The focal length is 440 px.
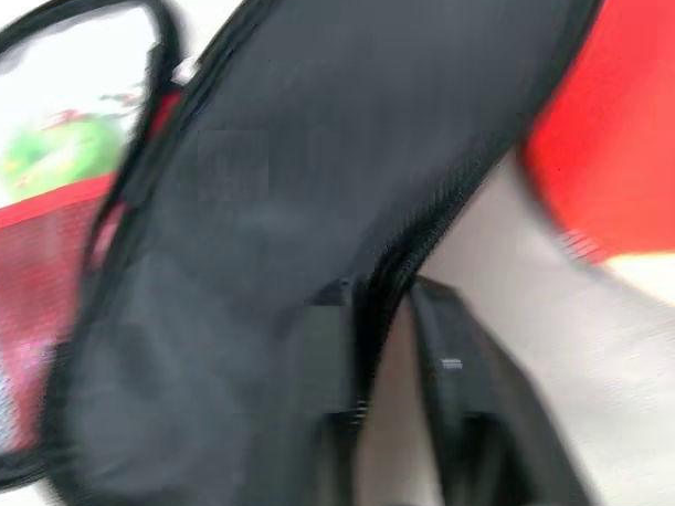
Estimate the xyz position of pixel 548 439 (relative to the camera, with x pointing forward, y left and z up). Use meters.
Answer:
(0.063, -0.031, -0.027)

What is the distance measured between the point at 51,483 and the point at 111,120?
14.6cm

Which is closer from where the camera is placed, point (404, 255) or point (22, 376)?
point (404, 255)

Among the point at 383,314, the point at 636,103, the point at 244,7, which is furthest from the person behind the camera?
the point at 244,7

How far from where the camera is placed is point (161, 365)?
13.5 cm

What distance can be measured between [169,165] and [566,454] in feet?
0.503

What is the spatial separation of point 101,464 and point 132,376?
2.7 centimetres

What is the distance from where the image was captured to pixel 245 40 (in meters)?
0.178

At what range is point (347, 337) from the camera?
0.071 metres

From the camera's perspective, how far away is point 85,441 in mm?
136

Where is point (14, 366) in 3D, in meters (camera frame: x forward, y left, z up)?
(0.161, 0.121, -0.043)

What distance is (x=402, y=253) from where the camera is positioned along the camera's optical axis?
93mm

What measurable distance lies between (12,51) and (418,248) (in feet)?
0.941

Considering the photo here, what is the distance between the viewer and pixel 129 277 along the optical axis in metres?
0.153

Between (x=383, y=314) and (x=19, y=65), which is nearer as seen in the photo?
(x=383, y=314)

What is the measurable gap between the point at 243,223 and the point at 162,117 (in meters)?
0.073

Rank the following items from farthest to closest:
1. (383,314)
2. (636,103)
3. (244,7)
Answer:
(244,7) → (636,103) → (383,314)

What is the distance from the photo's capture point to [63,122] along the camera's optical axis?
0.687ft

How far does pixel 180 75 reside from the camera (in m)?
0.190

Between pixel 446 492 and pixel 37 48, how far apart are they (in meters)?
0.296

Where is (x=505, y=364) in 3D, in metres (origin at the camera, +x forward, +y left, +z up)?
(0.070, -0.027, -0.018)

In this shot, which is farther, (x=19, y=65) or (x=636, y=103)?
(x=19, y=65)

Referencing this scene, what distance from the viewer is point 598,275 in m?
0.139
